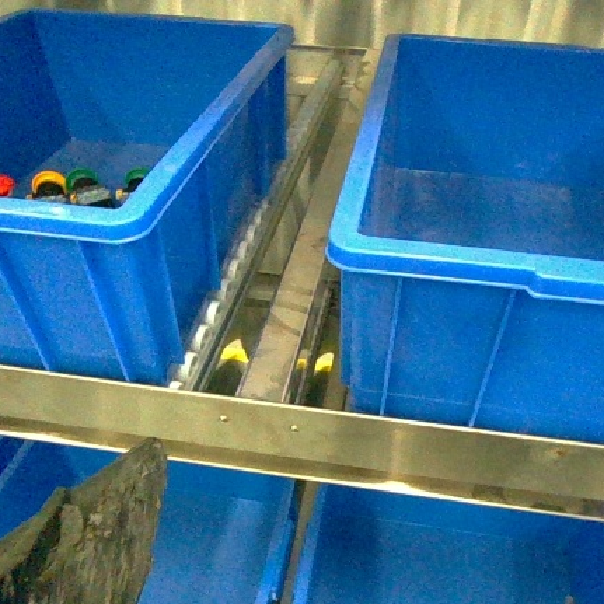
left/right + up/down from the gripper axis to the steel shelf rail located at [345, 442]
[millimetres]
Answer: 8 mm to the left; 183 mm down
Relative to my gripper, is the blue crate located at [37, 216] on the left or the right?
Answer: left
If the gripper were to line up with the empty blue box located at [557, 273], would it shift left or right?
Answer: right
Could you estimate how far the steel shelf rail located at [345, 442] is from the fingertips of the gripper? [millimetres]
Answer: 290 mm
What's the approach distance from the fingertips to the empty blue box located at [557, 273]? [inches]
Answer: 8.0 in
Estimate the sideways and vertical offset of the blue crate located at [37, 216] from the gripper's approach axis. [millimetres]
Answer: 189 mm to the left; 29 mm down
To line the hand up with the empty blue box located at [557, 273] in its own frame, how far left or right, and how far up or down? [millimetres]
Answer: 107 mm to the right; 49 mm down
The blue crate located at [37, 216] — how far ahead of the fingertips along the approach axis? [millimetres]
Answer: 243 mm
